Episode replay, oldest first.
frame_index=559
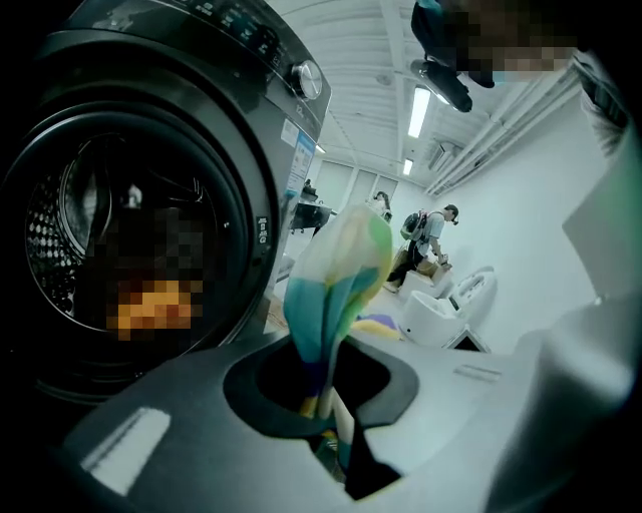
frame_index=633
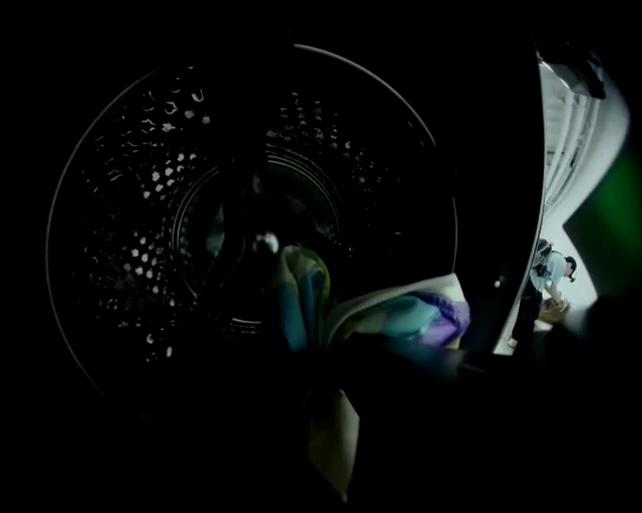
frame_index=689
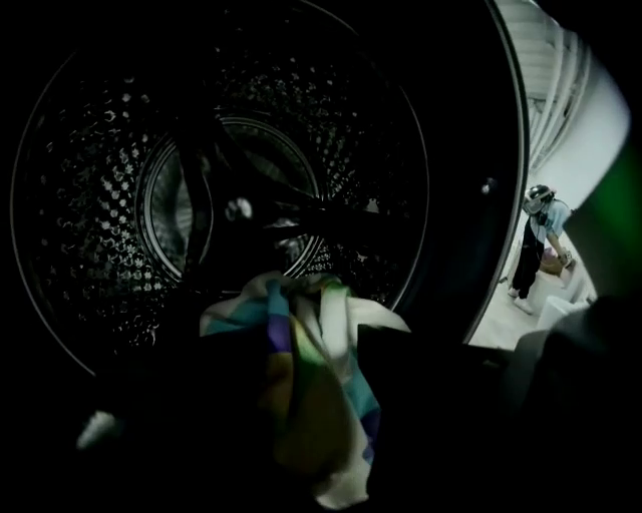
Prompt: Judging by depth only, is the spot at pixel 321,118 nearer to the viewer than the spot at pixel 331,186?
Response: yep

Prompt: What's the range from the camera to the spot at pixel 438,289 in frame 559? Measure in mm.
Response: The camera sees the spot at pixel 438,289 in frame 559 at a depth of 1640mm.

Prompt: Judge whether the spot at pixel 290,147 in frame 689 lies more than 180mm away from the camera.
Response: yep

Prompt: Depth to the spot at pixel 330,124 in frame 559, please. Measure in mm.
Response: The camera depth at the spot at pixel 330,124 in frame 559 is 3035mm.

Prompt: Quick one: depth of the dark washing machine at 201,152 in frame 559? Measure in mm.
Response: The distance between the lens and the dark washing machine at 201,152 in frame 559 is 122mm.

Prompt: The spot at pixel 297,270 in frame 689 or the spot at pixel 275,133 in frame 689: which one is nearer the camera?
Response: For the spot at pixel 297,270 in frame 689 versus the spot at pixel 275,133 in frame 689, closer to the camera is the spot at pixel 275,133 in frame 689.

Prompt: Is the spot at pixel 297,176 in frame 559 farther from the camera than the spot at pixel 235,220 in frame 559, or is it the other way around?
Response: As for the spot at pixel 297,176 in frame 559 and the spot at pixel 235,220 in frame 559, the farther away is the spot at pixel 297,176 in frame 559.

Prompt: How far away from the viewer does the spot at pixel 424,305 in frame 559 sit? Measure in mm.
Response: From the lens, the spot at pixel 424,305 in frame 559 is about 1212mm away.

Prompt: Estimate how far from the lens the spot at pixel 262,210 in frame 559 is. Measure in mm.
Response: The range from the camera to the spot at pixel 262,210 in frame 559 is 236mm.

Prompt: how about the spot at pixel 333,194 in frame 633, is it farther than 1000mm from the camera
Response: nope

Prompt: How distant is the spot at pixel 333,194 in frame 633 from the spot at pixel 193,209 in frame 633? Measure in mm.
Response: Taking depth into account, the spot at pixel 193,209 in frame 633 and the spot at pixel 333,194 in frame 633 are 386mm apart.

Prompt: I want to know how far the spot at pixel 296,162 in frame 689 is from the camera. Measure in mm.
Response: The camera's distance to the spot at pixel 296,162 in frame 689 comes out to 406mm.

